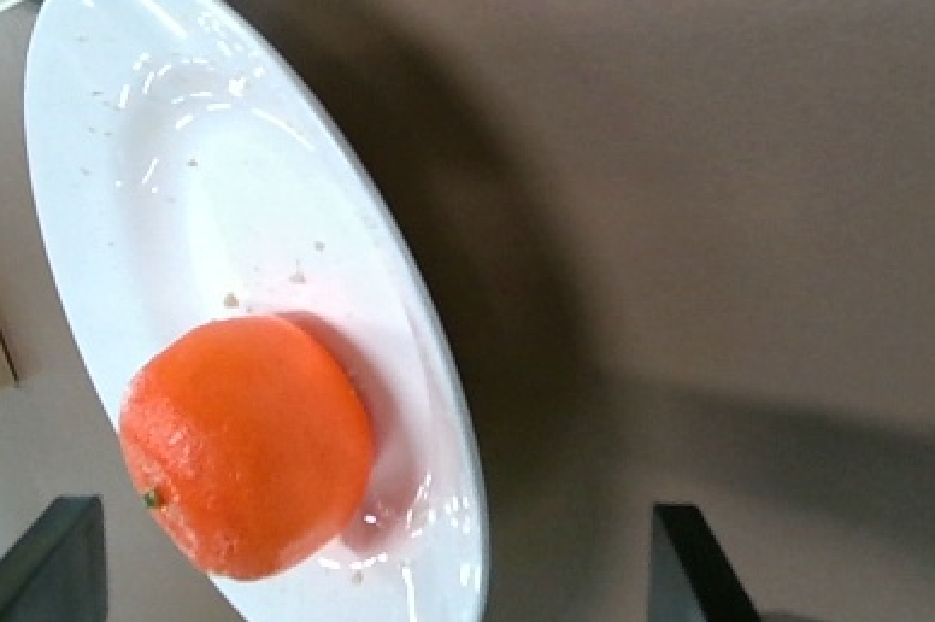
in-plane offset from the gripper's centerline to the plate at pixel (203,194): 0.068 m left / 0.040 m up
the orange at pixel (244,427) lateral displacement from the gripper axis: 0.042 m left
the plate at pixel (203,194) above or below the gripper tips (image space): above
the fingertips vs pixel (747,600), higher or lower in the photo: higher
